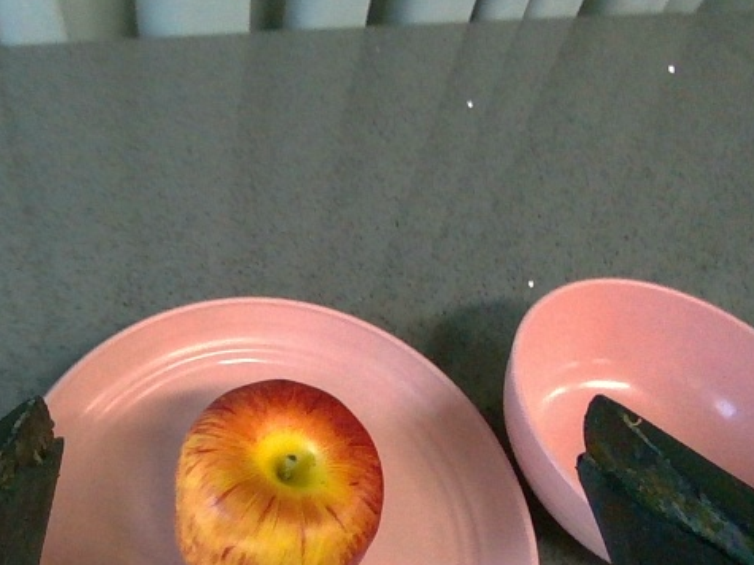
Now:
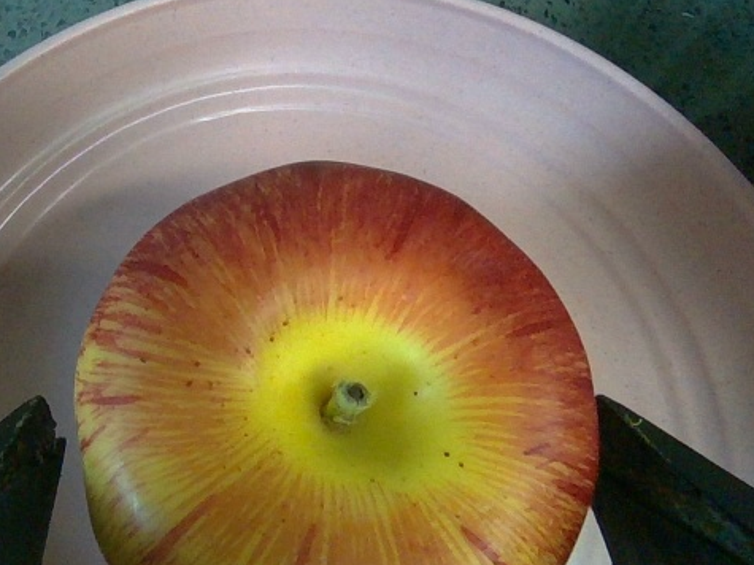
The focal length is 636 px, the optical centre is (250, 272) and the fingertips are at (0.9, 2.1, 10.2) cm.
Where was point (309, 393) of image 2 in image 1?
[275, 461]
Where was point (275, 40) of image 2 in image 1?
[266, 328]
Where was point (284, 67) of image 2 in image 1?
[270, 341]
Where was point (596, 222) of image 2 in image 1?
[423, 437]
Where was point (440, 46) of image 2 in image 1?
[347, 341]
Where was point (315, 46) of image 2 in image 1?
[286, 333]
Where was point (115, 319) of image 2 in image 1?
[206, 424]
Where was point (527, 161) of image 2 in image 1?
[389, 402]
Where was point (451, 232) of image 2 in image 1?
[332, 407]
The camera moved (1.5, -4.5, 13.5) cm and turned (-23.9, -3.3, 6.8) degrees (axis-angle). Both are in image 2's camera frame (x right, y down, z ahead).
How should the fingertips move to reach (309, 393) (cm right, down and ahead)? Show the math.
Match in image 1: (275, 461)
Lens distortion: small
Without the rotation = (275, 461) rotated by (23.9, 3.3, -6.8) degrees = (317, 184)
Shift in y = 184 − 393 = -209 px
Pixels from centre = 184 − 272 = -88 px
Depth = (focal length × move down − pixels from centre × move ahead) / shift = (636 × (-4.5) − (-88) × 13.5) / (-209) = (-2862 − (-1188)) / (-209) = -1674 / (-209) = 8.0 cm
Right of the camera = (x − centre x) × depth / focal length = (309 − 250) × 8.0 / 636 = 0.7 cm
Down from the camera = (y − centre y) × depth / focal length = (393 − 272) × 8.0 / 636 = 1.5 cm
From the fingertips = (right, down, depth) − fingertips = (0.7, 1.5, 8.0) − (0.9, 2.1, 10.2) = (-0.2, -0.6, -2.2) cm
Between the fingers? maybe
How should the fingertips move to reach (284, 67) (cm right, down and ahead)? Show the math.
Match in image 1: (270, 341)
Lens distortion: small
Without the rotation = (270, 341) rotated by (23.9, 3.3, -6.8) degrees = (301, 64)
Shift in x = 301 − 284 = 17 px
Pixels from centre = 301 − 250 = 51 px
Depth = (focal length × move right − pixels from centre × move ahead) / shift = (636 × 1.5 − 51 × 13.5) / 17 = (954 − 688.5) / 17 = 265.5 / 17 = 15.6 cm
Right of the camera = (x − centre x) × depth / focal length = (284 − 250) × 15.6 / 636 = 0.8 cm
Down from the camera = (y − centre y) × depth / focal length = (67 − 272) × 15.6 / 636 = -5.0 cm
From the fingertips = (right, down, depth) − fingertips = (0.8, -5.0, 15.6) − (0.9, 2.1, 10.2) = (-0.1, -7.1, 5.4) cm
Between the fingers? no
